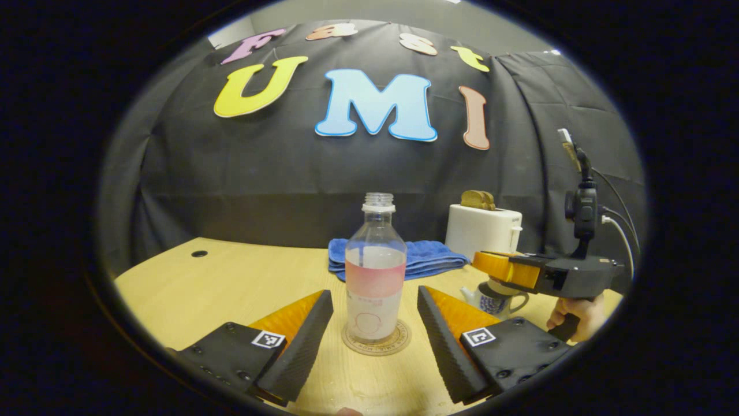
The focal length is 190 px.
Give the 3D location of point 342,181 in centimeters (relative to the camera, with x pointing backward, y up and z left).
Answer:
(-44.1, 9.0, 6.9)

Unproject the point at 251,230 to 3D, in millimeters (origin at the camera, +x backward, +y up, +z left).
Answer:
(-438, -53, 334)

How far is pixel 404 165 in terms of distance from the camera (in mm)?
446

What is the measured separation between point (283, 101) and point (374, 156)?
0.335m

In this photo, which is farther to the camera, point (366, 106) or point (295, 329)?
point (366, 106)

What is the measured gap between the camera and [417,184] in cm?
45.4

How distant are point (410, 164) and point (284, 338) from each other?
1.513 ft

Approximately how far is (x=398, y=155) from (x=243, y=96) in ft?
1.868

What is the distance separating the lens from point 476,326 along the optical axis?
0.220 ft

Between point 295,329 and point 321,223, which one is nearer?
point 295,329

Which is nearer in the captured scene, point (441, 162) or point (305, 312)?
point (305, 312)

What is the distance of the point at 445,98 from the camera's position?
0.429 m

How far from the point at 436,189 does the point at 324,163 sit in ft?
0.971

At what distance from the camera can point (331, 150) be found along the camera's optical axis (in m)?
0.429

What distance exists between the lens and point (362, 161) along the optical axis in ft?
1.436

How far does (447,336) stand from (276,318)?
0.299 feet

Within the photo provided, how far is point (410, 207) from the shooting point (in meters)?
0.460

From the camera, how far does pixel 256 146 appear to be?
1.361 feet

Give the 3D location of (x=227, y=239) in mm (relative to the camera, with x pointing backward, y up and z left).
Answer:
(-433, -90, 434)

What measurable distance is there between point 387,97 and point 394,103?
0.083 ft

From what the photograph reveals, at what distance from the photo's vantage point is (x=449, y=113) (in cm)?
43.6
